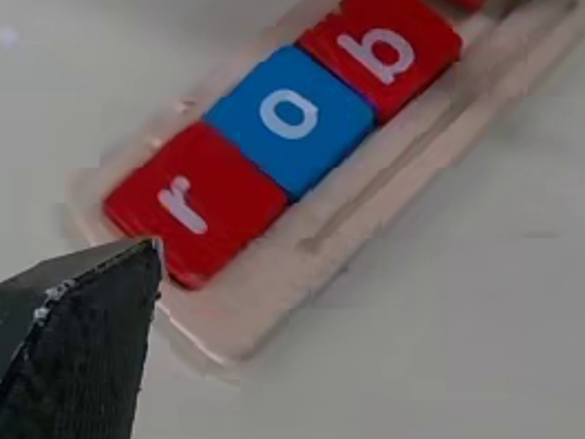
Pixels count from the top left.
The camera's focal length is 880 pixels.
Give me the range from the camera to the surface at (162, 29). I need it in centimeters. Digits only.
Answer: 21.5
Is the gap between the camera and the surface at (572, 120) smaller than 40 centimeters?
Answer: Yes
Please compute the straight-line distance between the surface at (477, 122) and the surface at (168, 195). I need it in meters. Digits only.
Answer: 0.076
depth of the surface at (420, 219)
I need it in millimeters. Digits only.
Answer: 200
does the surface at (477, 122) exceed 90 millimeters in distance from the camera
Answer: Yes
